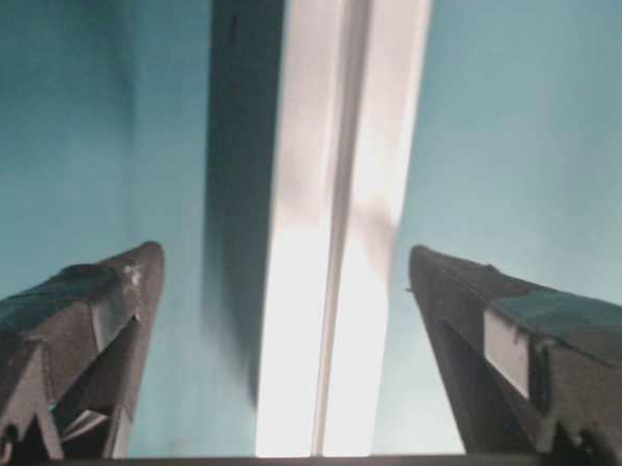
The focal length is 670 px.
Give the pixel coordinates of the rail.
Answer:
(333, 296)

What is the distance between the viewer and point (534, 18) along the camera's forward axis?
194 millimetres

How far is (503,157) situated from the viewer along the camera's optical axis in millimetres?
206

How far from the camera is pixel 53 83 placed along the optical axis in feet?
0.62

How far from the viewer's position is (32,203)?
20.0cm

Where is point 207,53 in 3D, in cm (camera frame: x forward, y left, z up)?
(18.9, 2.9, 5.1)

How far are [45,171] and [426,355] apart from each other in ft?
0.45

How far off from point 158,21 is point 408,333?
0.414ft

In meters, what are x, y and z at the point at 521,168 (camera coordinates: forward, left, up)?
(0.207, -0.065, 0.020)

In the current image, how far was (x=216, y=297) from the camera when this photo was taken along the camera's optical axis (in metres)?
0.21

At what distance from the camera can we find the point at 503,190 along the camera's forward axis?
0.21 metres

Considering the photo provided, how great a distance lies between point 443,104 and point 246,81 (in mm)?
59

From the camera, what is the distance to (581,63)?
197 mm

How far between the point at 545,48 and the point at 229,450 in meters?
0.17

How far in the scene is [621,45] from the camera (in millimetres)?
196
